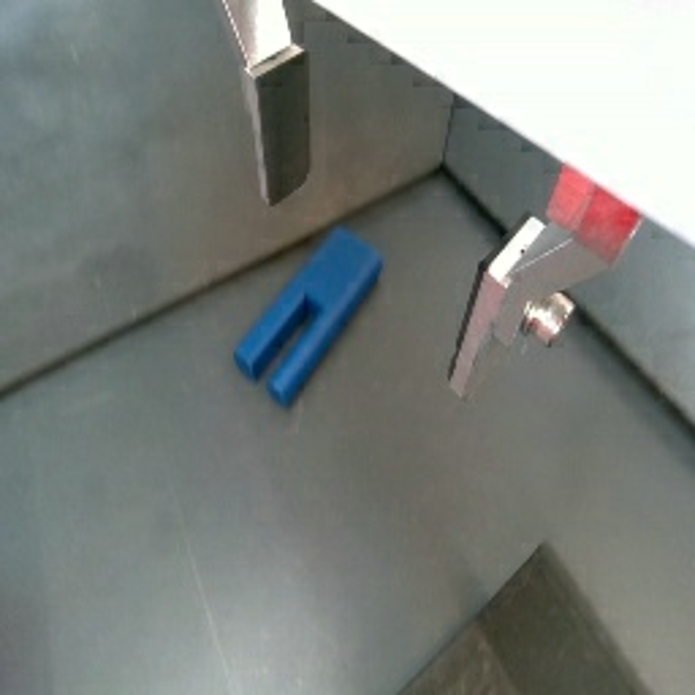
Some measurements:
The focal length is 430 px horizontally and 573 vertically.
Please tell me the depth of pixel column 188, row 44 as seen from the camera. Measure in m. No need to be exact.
0.26 m
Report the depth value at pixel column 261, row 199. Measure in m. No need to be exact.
0.29 m
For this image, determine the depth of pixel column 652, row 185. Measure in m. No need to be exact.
0.06 m
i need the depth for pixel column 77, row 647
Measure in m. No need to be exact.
0.19 m
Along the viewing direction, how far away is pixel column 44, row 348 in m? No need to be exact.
0.25 m
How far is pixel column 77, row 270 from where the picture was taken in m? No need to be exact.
0.25 m
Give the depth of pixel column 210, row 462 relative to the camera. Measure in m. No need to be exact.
0.23 m
